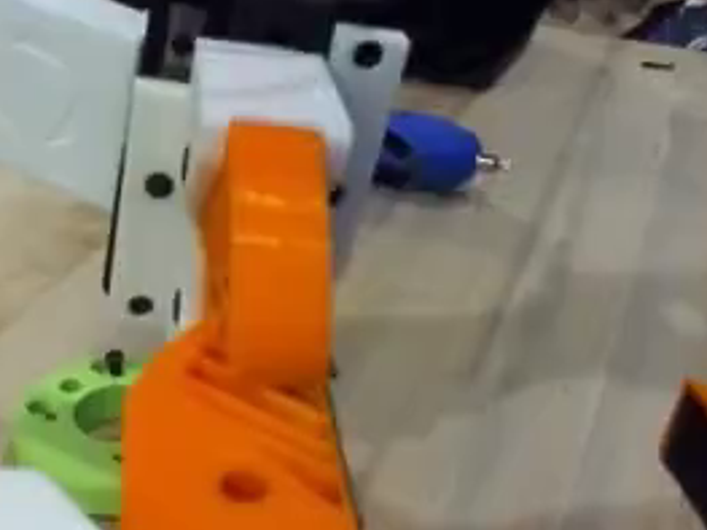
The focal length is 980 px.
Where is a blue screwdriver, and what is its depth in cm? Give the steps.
Location: (434, 154)
Edge pixels: (436, 192), (454, 122)
Span in pixels = √((454 − 436)² + (192 − 122)²) = 72 px
Real span ≈ 4.5 cm
Distance = focal length × real span ÷ span in pixels = 980 × 4.5 ÷ 72 = 61.2 cm
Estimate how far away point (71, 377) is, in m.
0.436
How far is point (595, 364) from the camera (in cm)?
48.8
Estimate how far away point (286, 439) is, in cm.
17.5
